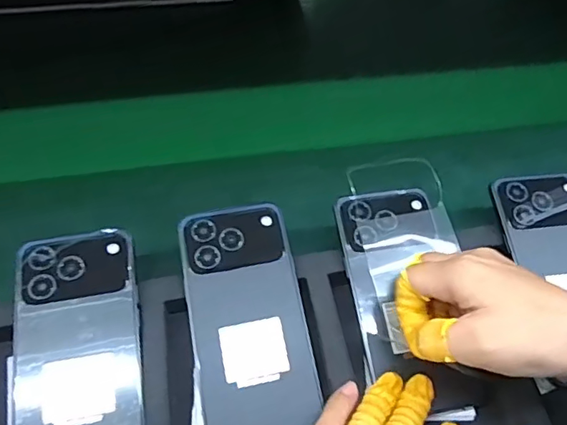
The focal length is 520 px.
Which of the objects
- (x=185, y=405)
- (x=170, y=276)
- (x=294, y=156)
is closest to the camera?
(x=185, y=405)

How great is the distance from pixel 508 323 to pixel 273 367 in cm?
15.1

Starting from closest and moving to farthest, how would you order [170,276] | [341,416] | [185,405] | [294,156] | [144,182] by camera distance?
[341,416], [185,405], [170,276], [144,182], [294,156]

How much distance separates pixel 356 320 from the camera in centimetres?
35.3

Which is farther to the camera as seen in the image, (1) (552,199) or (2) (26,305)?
(1) (552,199)

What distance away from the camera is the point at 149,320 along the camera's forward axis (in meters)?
0.35

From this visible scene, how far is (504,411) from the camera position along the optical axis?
332 millimetres

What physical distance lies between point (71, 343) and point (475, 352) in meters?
0.25

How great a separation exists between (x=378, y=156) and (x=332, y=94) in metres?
0.17

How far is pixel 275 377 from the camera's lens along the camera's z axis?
1.099 ft

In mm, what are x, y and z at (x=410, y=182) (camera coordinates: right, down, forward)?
(98, -24, 397)

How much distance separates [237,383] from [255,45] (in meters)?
0.43

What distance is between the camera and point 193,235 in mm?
367

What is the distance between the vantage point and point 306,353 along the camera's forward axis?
0.34m

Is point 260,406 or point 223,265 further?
point 223,265

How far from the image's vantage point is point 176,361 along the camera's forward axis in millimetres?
341

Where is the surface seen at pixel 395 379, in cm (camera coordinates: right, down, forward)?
(7.2, 10.7, 32.7)

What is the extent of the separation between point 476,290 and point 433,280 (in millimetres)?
28

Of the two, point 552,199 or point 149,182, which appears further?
point 149,182

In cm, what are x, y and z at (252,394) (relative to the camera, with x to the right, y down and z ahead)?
(-2.0, 11.6, 33.1)

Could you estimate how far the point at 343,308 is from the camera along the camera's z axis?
1.174ft

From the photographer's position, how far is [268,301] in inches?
14.02

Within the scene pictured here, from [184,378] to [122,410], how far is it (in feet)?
0.13
